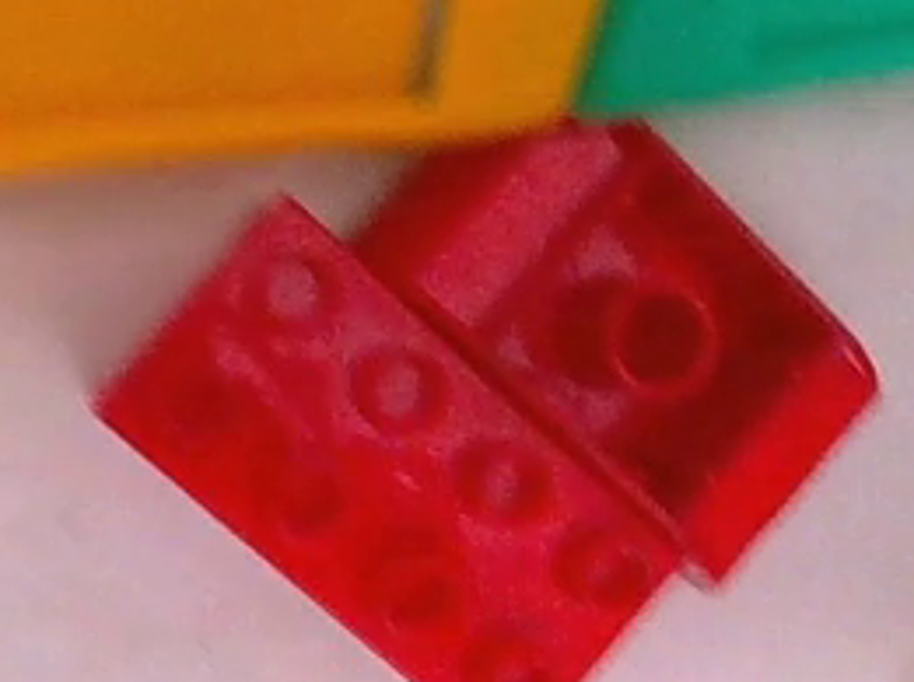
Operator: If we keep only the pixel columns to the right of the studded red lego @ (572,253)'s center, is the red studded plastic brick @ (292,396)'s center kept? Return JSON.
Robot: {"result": "no"}
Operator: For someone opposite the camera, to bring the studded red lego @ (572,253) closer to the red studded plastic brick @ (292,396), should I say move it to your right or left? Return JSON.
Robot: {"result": "right"}
